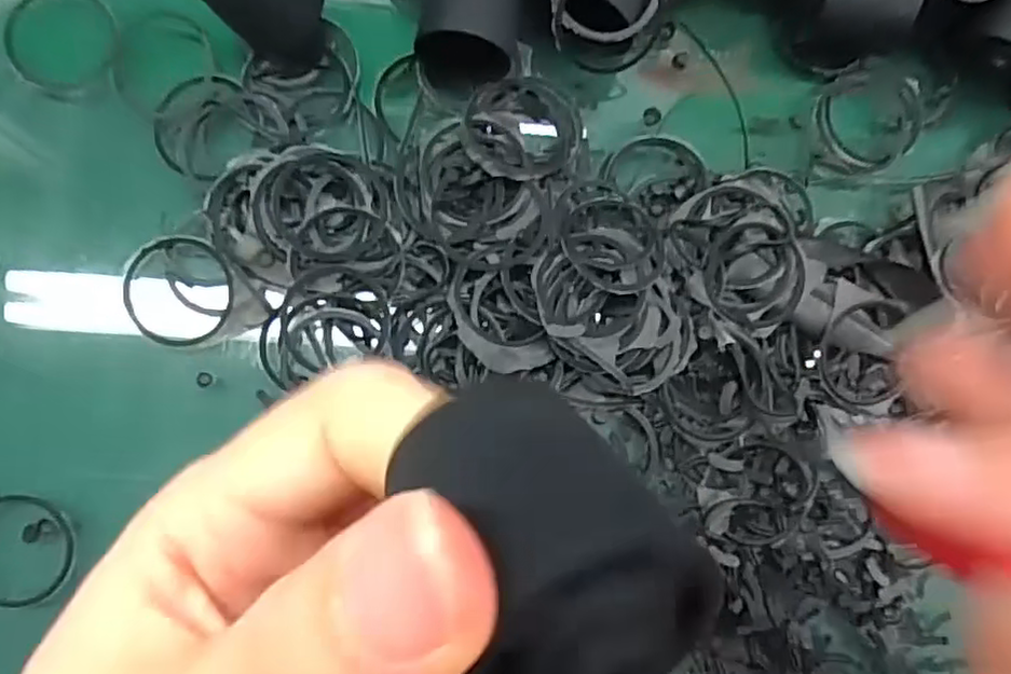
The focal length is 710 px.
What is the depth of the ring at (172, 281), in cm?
22.0
